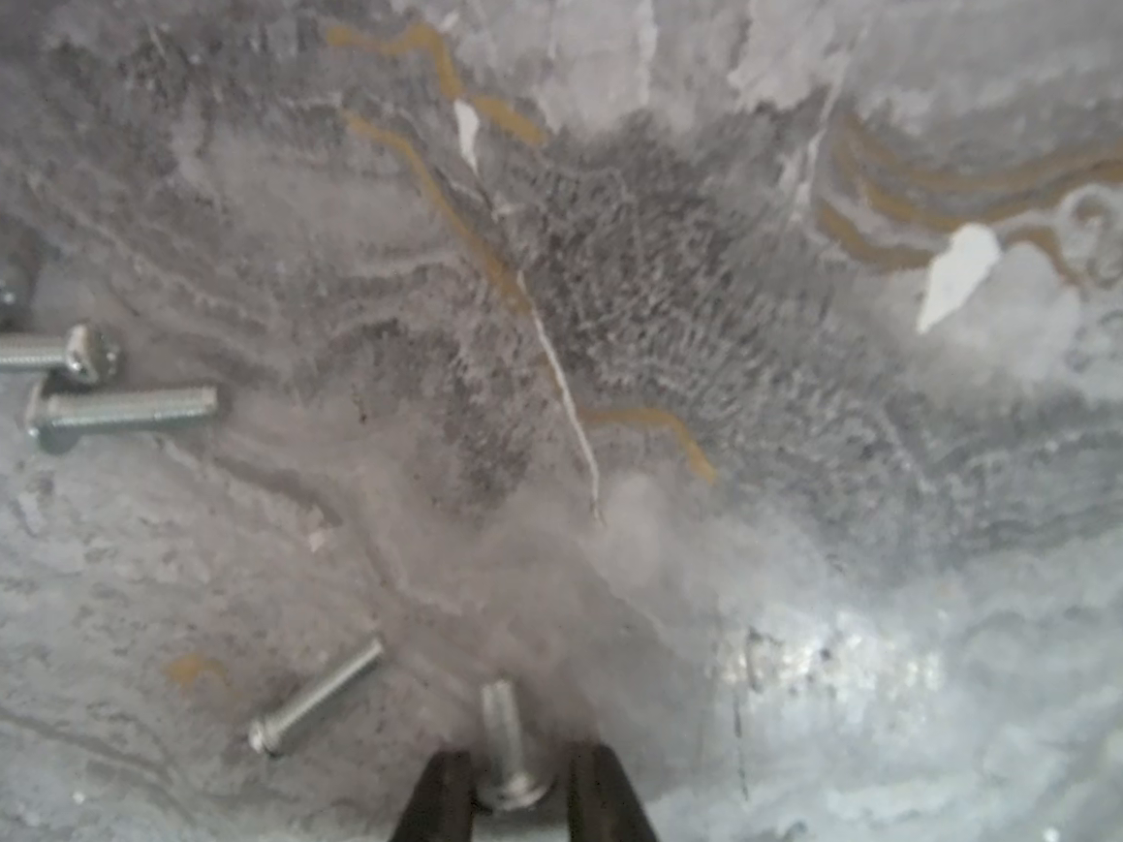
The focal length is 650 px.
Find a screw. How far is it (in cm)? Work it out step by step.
Location: (276, 726)
Endpoints: (255, 749), (372, 637)
Size in pixels = sqrt((372 - 255)**2 + (749 - 637)**2) = 162 px
Actual size ~ 2.1 cm
Depth = focal length * actual size / size in pixels = 650 * 2.1 / 162 = 8.4 cm
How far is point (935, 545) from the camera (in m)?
0.085
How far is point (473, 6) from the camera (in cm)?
7.5
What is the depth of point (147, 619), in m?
0.092
